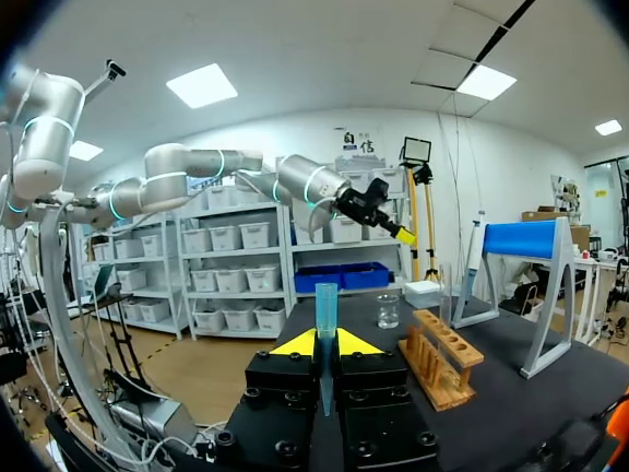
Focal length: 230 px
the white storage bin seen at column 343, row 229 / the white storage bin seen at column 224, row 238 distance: 45.7 inches
